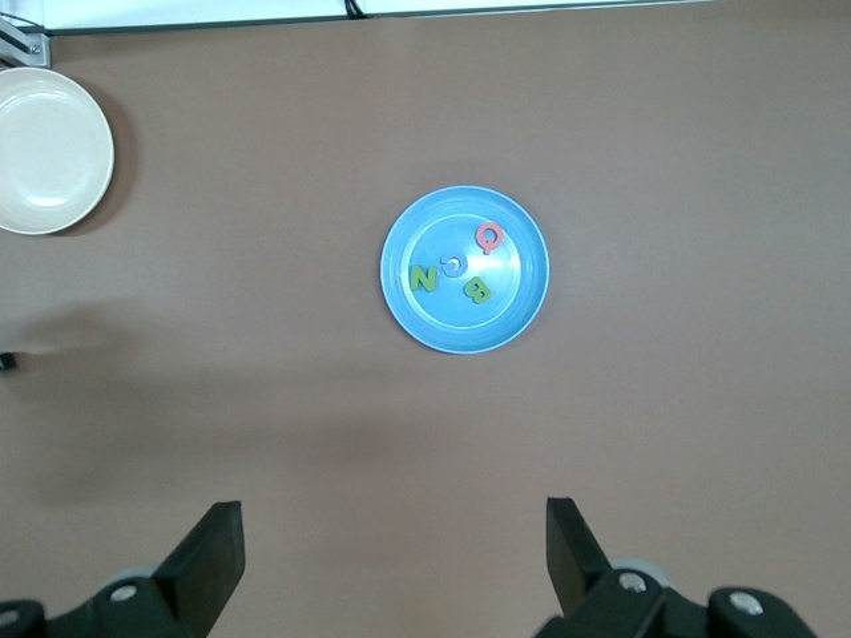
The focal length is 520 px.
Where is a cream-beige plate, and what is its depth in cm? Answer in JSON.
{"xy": [47, 149], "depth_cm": 63.4}
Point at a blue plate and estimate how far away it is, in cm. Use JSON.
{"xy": [400, 309], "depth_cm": 61.6}
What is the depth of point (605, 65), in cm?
61.5
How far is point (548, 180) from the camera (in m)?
0.62
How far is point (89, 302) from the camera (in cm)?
64.6
